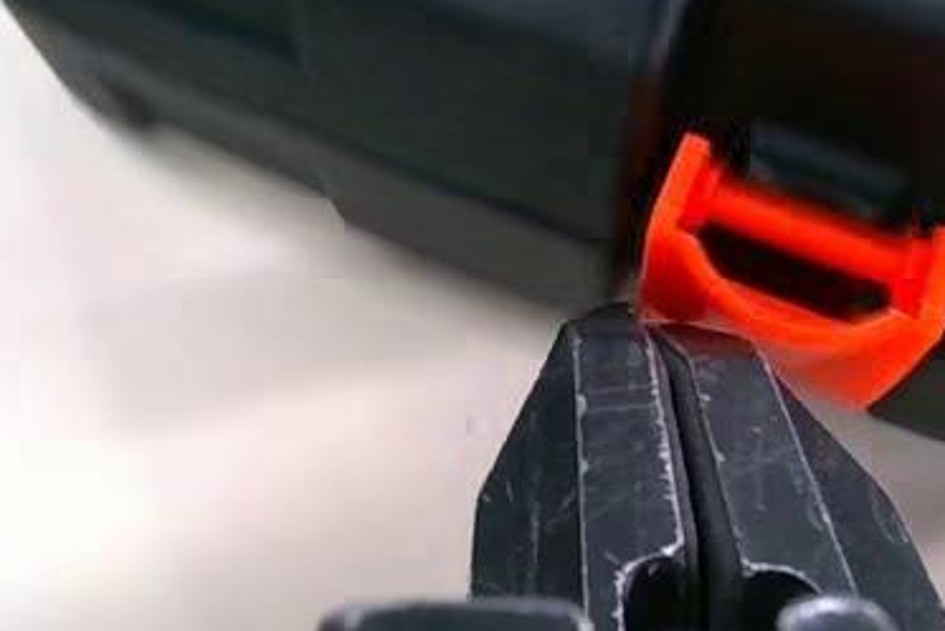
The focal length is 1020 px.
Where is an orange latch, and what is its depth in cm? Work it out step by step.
Position in the image: (855, 358)
Edges: (648, 223), (944, 329)
Size in pixels = √((944 − 648)² + (329 − 223)²) = 314 px
Real size ≈ 2.7 cm
Depth = focal length × real size ÷ size in pixels = 1020 × 2.7 ÷ 314 = 8.8 cm
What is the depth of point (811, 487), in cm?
6.6
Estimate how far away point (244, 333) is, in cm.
13.6
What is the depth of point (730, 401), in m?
0.077
